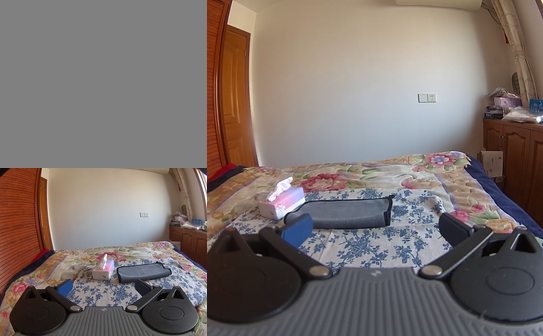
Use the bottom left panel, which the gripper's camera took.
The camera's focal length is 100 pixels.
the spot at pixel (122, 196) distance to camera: 1.497 m
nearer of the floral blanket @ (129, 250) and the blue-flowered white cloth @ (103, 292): the blue-flowered white cloth
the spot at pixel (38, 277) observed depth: 0.519 m
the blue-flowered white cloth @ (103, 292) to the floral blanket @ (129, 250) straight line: 0.659 m
